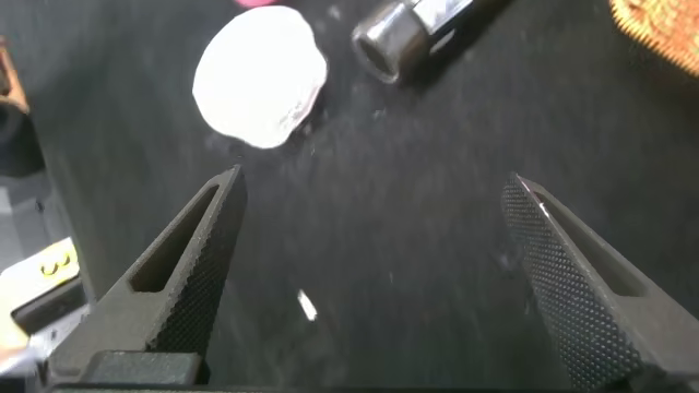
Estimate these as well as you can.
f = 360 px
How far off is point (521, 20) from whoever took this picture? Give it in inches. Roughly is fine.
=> approx. 9 inches
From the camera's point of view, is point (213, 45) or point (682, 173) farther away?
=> point (213, 45)
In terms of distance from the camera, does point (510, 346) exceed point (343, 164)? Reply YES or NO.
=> NO
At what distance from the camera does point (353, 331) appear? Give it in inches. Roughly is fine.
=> approx. 9 inches
